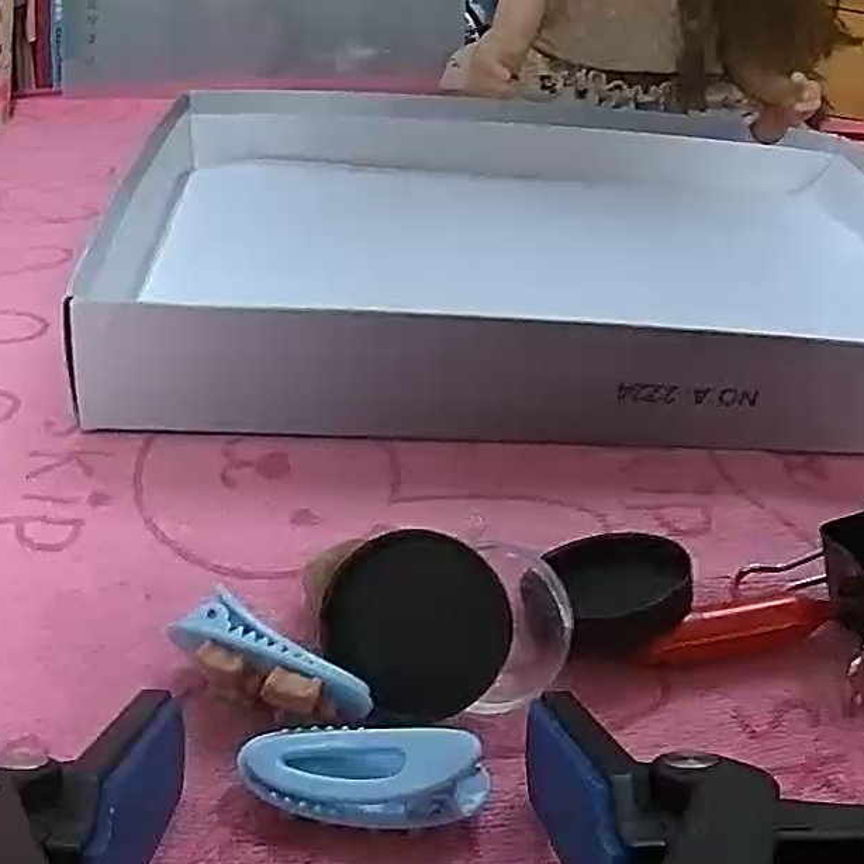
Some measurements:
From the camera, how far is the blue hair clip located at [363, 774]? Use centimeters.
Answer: About 16.2 centimeters from the camera.
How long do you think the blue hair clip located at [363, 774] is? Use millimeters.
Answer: 40 millimeters or so.
